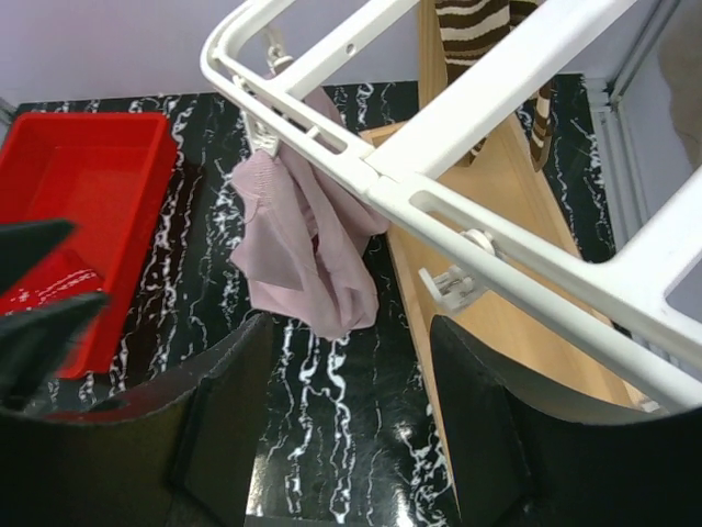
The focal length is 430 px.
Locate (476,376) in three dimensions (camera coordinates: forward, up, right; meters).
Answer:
(0.093, -0.023, 0.026)

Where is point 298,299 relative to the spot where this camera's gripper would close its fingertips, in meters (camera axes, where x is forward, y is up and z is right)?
(0.473, -0.025, -0.080)

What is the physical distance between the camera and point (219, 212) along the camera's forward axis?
716 mm

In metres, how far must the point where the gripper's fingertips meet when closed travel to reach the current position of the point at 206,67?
0.181

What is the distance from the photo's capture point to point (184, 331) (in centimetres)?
64.6

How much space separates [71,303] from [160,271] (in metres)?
0.461

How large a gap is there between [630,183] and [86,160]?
0.933 m

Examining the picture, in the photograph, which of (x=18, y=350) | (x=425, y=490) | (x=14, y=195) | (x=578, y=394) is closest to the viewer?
(x=578, y=394)

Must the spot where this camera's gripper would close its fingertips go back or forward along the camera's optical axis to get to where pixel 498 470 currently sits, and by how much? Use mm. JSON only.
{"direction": "back", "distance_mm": 69}

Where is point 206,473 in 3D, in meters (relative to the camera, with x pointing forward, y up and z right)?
(0.084, -0.040, -0.029)

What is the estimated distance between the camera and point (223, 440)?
94 millimetres

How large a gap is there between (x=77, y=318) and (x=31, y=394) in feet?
0.169

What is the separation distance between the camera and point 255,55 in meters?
0.722

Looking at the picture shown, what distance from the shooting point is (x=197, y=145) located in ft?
2.546

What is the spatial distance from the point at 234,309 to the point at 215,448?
58.1 centimetres

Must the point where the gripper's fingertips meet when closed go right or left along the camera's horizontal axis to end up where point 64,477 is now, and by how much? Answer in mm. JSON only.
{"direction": "left", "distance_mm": 31}

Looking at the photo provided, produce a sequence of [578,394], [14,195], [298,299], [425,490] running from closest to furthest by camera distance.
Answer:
[578,394] → [425,490] → [298,299] → [14,195]

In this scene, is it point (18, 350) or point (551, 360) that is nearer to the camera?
point (18, 350)

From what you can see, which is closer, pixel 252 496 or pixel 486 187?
pixel 252 496

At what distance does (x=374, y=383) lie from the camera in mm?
583

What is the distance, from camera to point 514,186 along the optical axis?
65.9 cm

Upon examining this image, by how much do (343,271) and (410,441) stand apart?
0.255 meters

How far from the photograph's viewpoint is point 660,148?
0.620m

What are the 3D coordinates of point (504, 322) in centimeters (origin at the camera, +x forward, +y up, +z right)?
(58.4, -7.3, 20.2)

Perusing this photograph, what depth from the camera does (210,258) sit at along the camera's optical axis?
0.686 m

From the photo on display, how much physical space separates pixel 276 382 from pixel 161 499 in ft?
1.814

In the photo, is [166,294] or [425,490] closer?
[425,490]
